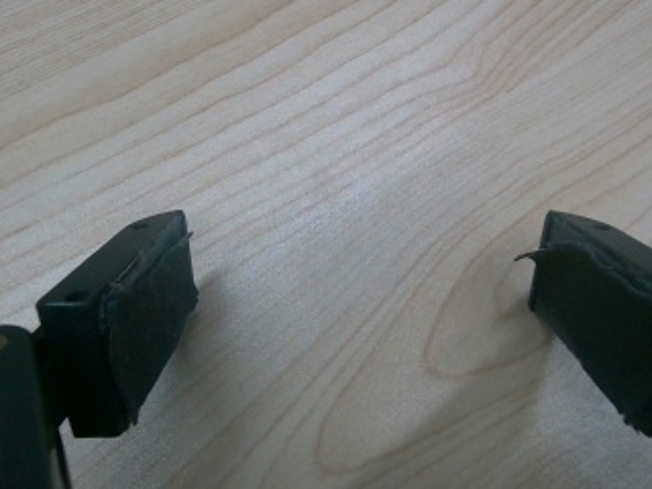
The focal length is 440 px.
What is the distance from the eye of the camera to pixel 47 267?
0.109m

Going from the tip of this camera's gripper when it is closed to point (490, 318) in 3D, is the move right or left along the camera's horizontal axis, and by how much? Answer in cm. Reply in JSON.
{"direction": "right", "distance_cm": 2.7}

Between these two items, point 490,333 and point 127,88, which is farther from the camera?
point 127,88

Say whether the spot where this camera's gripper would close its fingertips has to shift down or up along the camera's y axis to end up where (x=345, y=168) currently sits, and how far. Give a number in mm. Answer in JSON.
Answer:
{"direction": "up", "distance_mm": 23}

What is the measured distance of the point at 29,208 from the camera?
116mm

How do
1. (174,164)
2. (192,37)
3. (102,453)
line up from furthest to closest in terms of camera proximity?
(192,37) → (174,164) → (102,453)

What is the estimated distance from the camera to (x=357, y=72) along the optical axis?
13.5cm

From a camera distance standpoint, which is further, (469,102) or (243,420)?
(469,102)

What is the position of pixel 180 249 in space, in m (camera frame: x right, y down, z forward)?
(-0.029, 0.001, 0.088)

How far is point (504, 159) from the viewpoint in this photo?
0.121 metres

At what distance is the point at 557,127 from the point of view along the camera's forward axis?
125 mm

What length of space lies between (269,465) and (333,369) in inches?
0.91

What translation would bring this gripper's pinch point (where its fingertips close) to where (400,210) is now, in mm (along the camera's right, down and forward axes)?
(8, -11, 3)

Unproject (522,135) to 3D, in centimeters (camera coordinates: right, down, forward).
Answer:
(5.6, -3.1, 12.4)

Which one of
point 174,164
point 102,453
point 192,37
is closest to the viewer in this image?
point 102,453

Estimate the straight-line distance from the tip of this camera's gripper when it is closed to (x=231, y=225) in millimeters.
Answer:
36

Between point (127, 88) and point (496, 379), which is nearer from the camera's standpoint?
point (496, 379)

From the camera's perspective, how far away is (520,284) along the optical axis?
105 millimetres

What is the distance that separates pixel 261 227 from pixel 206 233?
0.55 inches

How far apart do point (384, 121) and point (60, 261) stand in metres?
0.093

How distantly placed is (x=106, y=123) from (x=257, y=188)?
5.0cm

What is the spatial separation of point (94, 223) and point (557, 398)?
11.7 cm

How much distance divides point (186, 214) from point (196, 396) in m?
0.045

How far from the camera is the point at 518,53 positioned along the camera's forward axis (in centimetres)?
13.7

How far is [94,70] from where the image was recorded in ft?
0.445

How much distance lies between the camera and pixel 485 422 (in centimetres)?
9.1

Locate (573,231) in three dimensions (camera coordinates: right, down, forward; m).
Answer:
(0.048, -0.003, 0.084)
